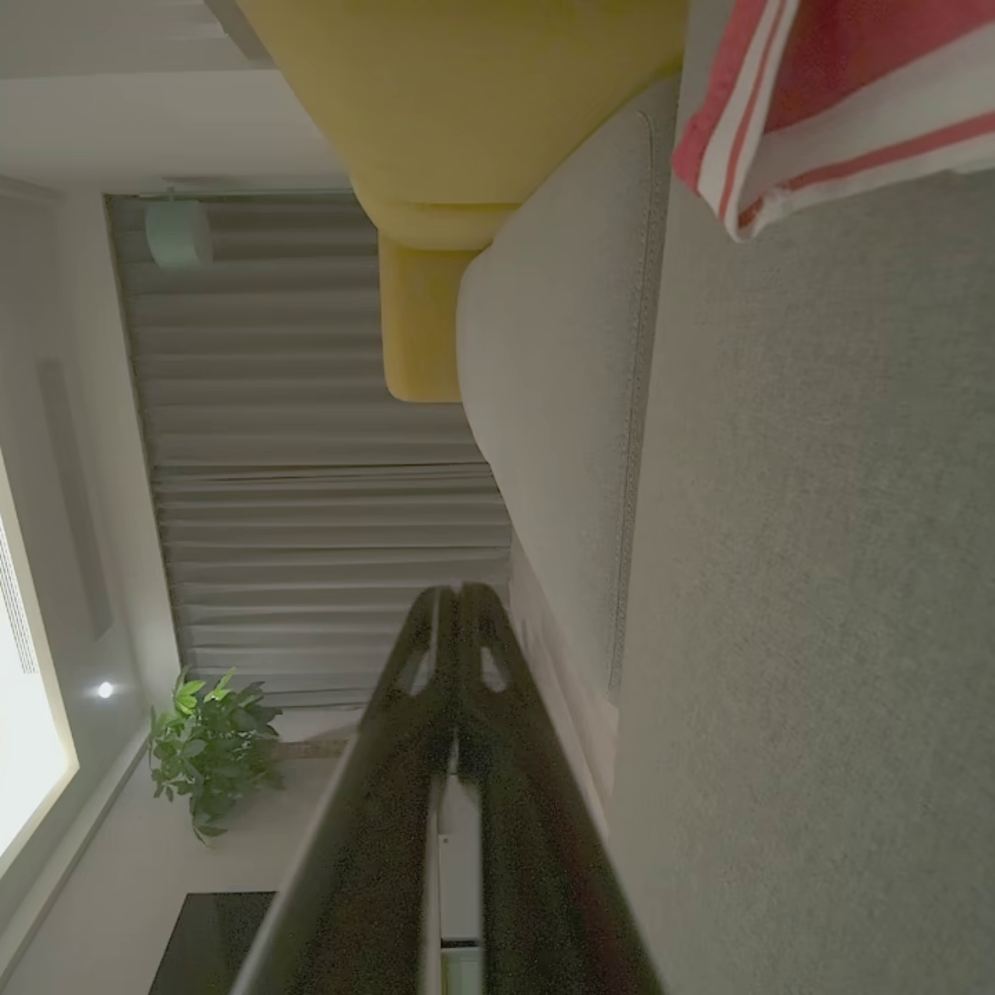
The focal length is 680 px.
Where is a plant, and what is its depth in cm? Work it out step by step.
Pixel: (212, 737)
Opposite edges: (156, 790), (263, 704)
Apparent size = √((263 − 156)² + (790 − 704)²) = 137 px
Actual size ≈ 67.2 cm
Depth = focal length × actual size / apparent size = 680 × 67.2 / 137 = 333.5 cm
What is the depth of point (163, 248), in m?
2.855
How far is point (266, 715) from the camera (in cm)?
342.2
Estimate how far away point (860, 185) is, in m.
0.144
